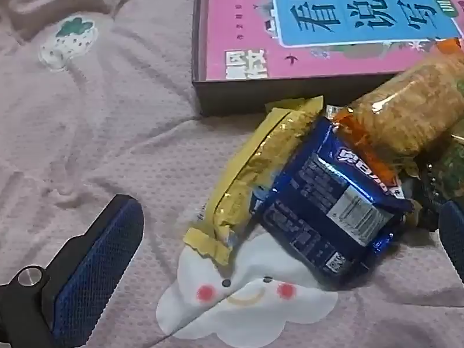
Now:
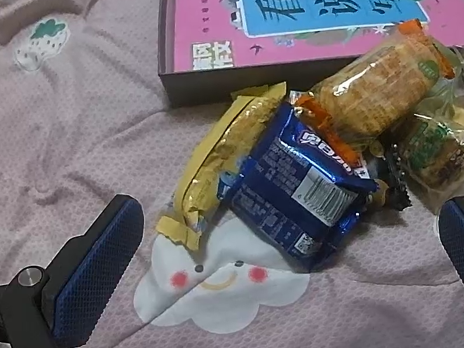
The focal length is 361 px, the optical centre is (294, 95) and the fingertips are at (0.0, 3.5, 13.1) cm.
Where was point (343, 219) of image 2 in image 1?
[377, 239]
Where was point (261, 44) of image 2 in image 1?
[296, 55]
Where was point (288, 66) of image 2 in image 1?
[324, 79]
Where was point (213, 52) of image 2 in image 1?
[247, 61]
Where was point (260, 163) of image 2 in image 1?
[295, 178]
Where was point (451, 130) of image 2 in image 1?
out of view
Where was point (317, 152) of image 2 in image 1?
[355, 170]
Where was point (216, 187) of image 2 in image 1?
[248, 201]
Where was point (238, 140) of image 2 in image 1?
[273, 154]
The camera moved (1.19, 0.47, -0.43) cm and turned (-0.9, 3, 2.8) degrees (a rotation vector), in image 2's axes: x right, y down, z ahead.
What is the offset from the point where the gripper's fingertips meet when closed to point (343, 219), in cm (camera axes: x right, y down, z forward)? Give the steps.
Match in image 1: (377, 239)
Lens distortion: too large to triangulate
Depth by eye ≈ 18.1 cm
Right of the camera ≈ 2.6 cm
Down from the camera ≈ 6.5 cm
Offset = (right, down, depth) − fingertips = (2.6, 6.5, 18.1) − (0.0, 3.5, 13.1) = (2.6, 3.0, 5.0) cm
If I closed now, would that point be between the fingertips? no
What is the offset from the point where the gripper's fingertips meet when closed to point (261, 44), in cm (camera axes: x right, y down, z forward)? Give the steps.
Match in image 1: (296, 55)
Lens distortion: too large to triangulate
Depth by eye ≈ 27.7 cm
Right of the camera = (x − centre x) × depth / focal length = (261 − 294) × 27.7 / 361 = -2.5 cm
Down from the camera = (y − centre y) × depth / focal length = (44 − 95) × 27.7 / 361 = -3.9 cm
Offset = (right, down, depth) − fingertips = (-2.5, -3.9, 27.7) − (0.0, 3.5, 13.1) = (-2.5, -7.4, 14.6) cm
If I closed now, would that point be between the fingertips? no
